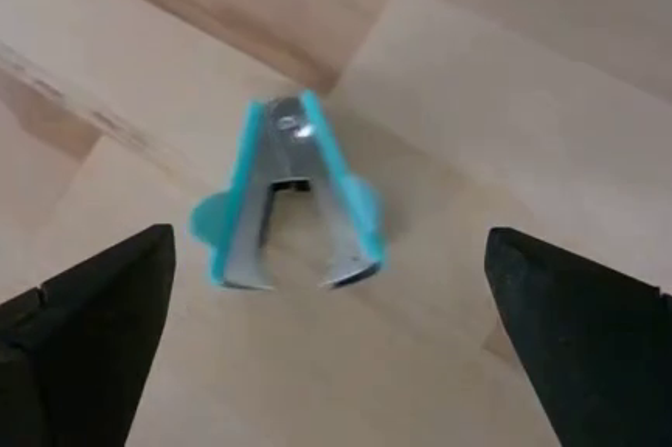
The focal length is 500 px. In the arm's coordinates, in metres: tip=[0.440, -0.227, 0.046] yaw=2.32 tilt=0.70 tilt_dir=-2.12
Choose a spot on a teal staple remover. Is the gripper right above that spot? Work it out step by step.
Teal staple remover: at (290, 157)
Where the gripper would land: (348, 274)
Offset right in the picture ≈ -0.014 m
Offset up in the picture ≈ 0.031 m
Picture right, in the arm's axes = (cos(yaw), sin(yaw)) = (cos(2.32), sin(2.32)) = (-0.681, 0.732)
Picture up, in the arm's axes = (-sin(yaw), cos(yaw)) = (-0.732, -0.681)
Move = offset right * picture right + offset up * picture up = -0.014 * (-0.681, 0.732) + 0.031 * (-0.732, -0.681) = (-0.013, -0.031) m
New position = tip + move = (0.440, -0.227) + (-0.013, -0.031) = (0.427, -0.258) m
Distance to move = sqrt((-0.013)^2 + (-0.031)^2) = 0.034 m
Lined up (within 0.02 m)? 0.034 >= 0.02, so no
